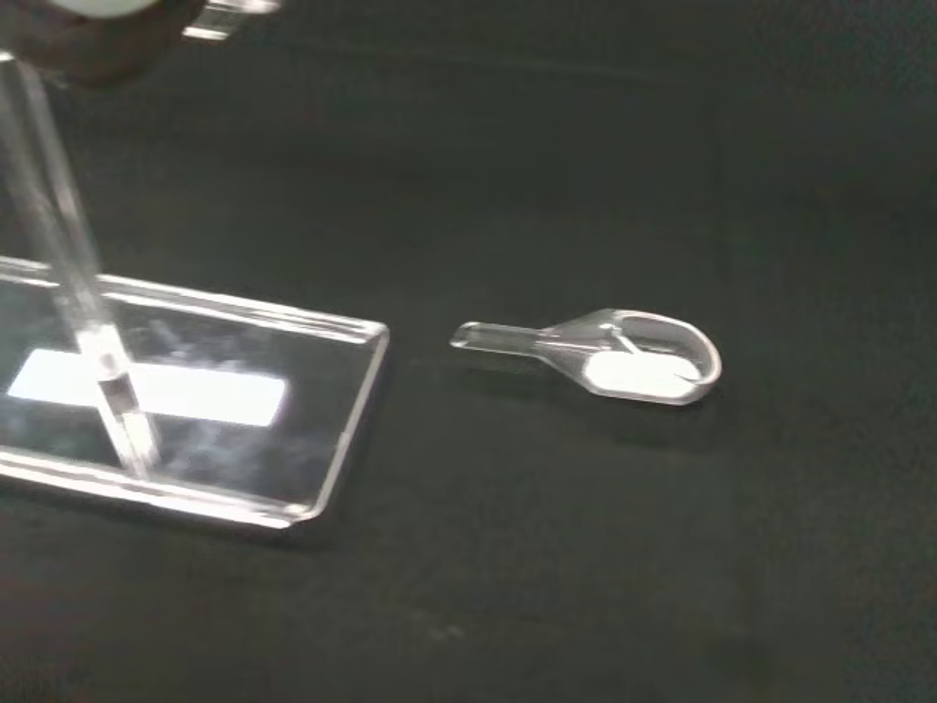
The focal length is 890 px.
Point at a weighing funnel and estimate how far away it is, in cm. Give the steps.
Pixel: (630, 356)
Endpoints: (455, 331), (721, 367)
Apparent size = √((721 − 455)² + (367 − 331)²) = 268 px
Real size ≈ 10.9 cm
Depth = focal length × real size / apparent size = 890 × 10.9 / 268 = 36.2 cm
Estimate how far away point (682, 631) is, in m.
0.298
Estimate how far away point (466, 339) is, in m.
0.374
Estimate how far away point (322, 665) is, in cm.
28.6
